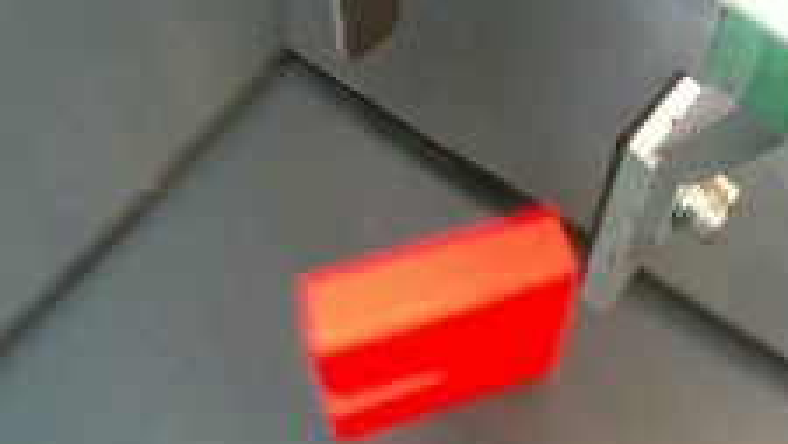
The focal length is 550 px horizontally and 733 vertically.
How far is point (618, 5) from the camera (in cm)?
27.0
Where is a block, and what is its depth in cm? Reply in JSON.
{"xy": [436, 326], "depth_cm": 20.1}
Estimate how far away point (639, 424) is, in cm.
24.3
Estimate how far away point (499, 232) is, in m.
0.212
